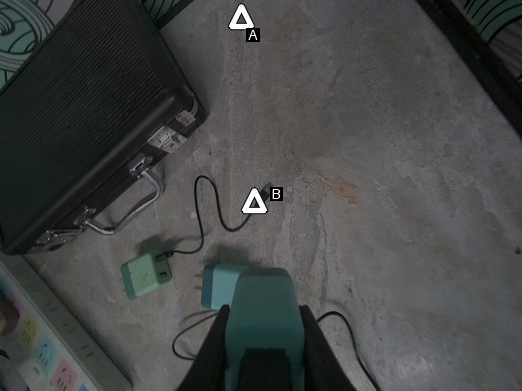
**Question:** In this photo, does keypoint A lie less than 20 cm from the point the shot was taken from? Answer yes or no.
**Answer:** No.

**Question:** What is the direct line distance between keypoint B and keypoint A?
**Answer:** Approx. 22.1 cm.

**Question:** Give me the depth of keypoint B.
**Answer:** Approx. 25.3 cm.

